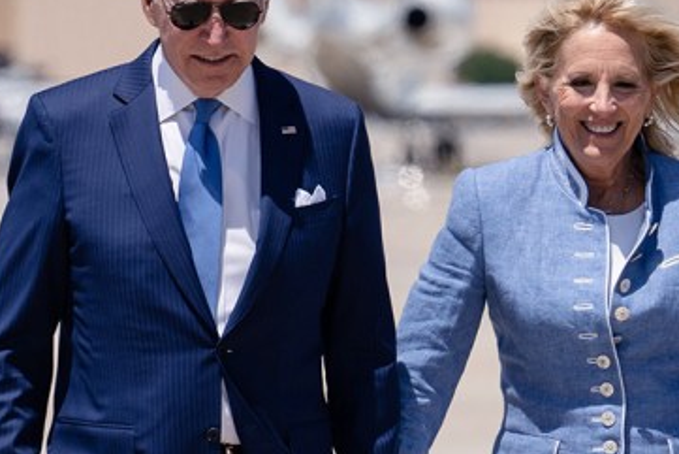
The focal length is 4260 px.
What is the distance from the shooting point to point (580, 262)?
744 cm

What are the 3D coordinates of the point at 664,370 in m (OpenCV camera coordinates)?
(0.57, 0.25, 7.41)

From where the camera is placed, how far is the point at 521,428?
7.50m

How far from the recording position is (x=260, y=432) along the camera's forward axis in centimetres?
688

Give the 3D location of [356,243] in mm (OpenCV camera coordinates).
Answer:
(29, 29, 7198)

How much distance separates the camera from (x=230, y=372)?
22.5 feet

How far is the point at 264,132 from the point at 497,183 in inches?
26.0

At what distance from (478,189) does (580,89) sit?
274 millimetres

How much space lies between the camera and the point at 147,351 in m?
6.85

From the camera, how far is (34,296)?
22.6 feet

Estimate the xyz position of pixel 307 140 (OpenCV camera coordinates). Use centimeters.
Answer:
(-5, -14, 714)

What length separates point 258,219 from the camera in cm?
701

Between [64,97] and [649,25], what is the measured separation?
107 centimetres

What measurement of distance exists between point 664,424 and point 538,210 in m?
0.45

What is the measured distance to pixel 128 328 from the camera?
22.6ft

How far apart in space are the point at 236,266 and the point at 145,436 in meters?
0.34

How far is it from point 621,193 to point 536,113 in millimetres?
293

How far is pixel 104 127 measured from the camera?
275 inches
